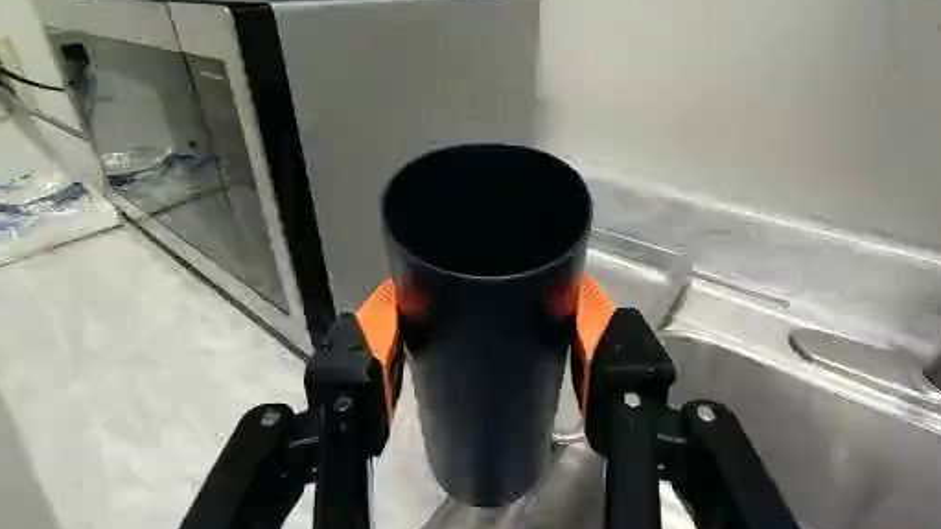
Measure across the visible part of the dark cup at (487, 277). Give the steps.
Real size ≈ 16.3 cm
Endpoints: (487, 144), (487, 505)
Size in the image = 505 - 144 = 361 px
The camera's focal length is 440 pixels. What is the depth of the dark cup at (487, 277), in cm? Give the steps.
Distance = focal length * real size / size in the image = 440 * 16.3 / 361 = 19.9 cm
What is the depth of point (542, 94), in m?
0.647
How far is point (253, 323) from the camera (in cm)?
48.1
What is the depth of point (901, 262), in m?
0.448
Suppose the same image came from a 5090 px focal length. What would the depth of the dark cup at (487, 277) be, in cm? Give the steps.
Distance = focal length * real size / size in the image = 5090 * 16.3 / 361 = 229.8 cm
